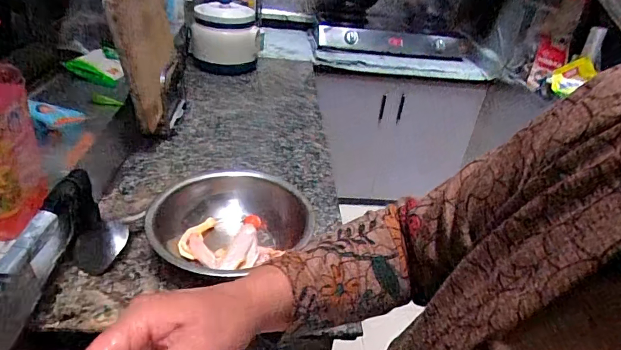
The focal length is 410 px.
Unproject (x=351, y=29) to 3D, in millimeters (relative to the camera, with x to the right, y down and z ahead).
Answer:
(179, -641, 1803)

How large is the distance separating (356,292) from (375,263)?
0.032 metres

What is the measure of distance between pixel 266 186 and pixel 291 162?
236 mm

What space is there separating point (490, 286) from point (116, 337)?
0.226m

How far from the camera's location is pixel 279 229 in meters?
0.782

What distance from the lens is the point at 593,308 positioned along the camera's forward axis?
200mm

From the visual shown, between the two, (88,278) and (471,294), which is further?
(88,278)

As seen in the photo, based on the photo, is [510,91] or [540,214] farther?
[510,91]

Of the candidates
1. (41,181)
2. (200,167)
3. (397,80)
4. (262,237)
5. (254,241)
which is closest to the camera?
(41,181)

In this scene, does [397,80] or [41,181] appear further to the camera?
[397,80]

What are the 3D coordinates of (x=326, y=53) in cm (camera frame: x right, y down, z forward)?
(7.3, -53.8, 182.0)

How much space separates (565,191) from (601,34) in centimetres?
141.0

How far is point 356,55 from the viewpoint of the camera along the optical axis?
1793mm

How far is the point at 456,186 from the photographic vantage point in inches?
13.64

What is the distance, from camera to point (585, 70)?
1.397 m

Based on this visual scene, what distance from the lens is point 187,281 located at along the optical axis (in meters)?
0.686

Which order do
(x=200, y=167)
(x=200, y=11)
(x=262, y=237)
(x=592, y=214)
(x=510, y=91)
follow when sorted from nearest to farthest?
(x=592, y=214) < (x=262, y=237) < (x=200, y=167) < (x=200, y=11) < (x=510, y=91)

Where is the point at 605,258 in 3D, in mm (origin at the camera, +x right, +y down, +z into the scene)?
(145, 41, 201)

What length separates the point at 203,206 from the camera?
0.759 metres

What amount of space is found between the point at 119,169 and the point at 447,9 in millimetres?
1584

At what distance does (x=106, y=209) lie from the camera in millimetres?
795

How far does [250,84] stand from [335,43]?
569mm

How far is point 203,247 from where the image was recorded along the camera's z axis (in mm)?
719
